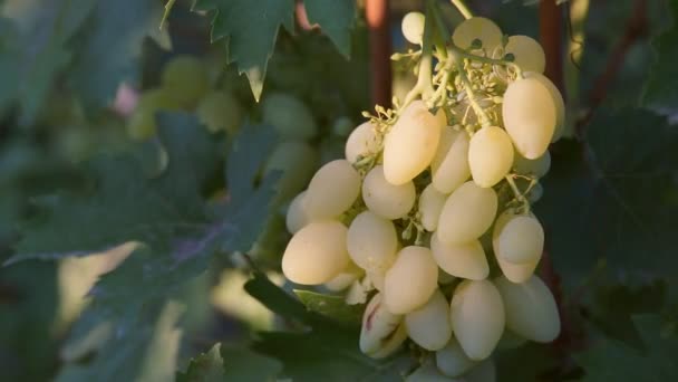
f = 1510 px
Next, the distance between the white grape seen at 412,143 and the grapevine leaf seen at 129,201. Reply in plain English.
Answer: ~17.6 centimetres
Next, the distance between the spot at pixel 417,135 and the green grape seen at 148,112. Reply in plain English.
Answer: ~21.4 centimetres
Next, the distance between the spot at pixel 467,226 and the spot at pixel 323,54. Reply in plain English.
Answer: ~17.3 centimetres
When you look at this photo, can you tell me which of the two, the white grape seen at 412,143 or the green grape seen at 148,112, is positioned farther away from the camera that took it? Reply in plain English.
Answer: The green grape, I'd say.
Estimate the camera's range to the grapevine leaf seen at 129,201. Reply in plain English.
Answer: I'd estimate 59.6 centimetres.
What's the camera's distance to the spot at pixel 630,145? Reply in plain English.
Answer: I'd estimate 56.3 centimetres.
